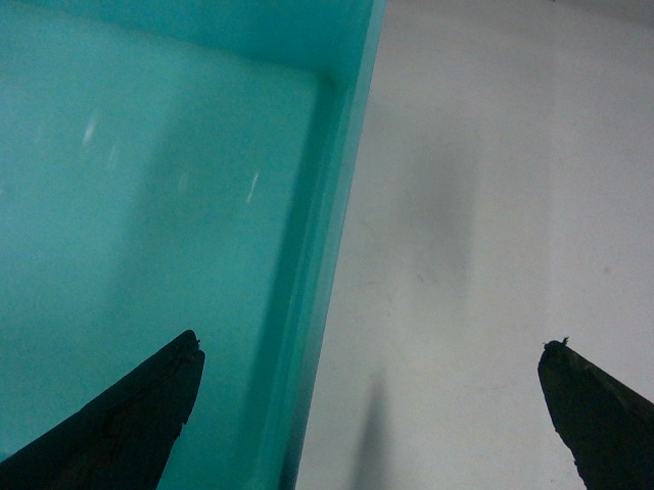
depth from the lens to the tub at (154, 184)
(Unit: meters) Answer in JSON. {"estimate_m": 0.211}
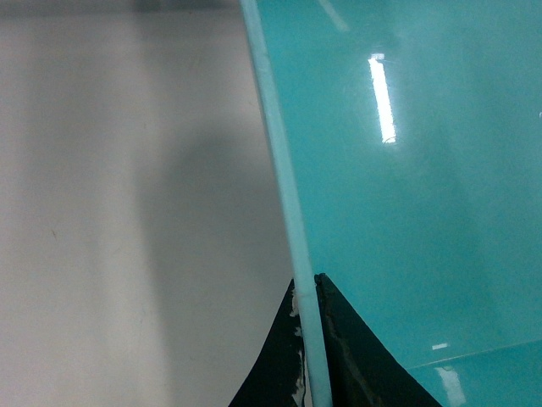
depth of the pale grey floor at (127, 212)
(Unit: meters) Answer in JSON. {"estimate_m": 0.248}
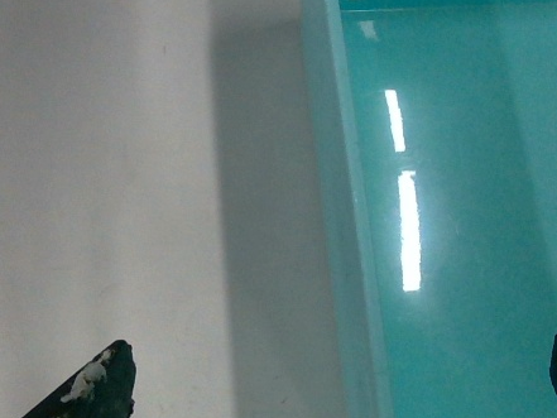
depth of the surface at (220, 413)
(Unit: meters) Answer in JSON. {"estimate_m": 0.194}
